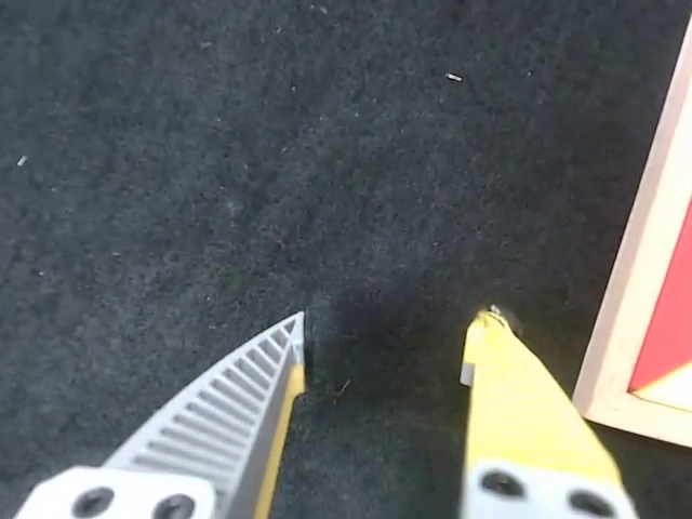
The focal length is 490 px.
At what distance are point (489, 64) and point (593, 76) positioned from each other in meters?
0.029

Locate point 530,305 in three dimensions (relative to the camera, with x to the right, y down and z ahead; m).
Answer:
(0.055, 0.015, 0.138)

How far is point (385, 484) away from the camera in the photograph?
0.141 m

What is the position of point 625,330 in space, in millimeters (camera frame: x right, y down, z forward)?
(81, 21, 137)

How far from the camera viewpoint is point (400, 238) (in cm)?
13.7

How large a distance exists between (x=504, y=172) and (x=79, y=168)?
11.6cm

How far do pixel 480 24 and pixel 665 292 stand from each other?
89 mm

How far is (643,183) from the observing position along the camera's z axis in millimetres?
136

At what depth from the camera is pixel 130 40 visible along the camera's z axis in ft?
0.436

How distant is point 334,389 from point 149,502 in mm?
73

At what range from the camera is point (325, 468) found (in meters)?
0.140

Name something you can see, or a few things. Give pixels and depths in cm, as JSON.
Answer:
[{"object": "wooden tray", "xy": [633, 281], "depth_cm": 13.6}, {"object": "black desk", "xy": [217, 162], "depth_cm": 13.5}]

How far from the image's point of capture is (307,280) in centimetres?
13.7

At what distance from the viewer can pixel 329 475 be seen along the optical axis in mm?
140

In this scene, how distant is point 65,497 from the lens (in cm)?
7.1
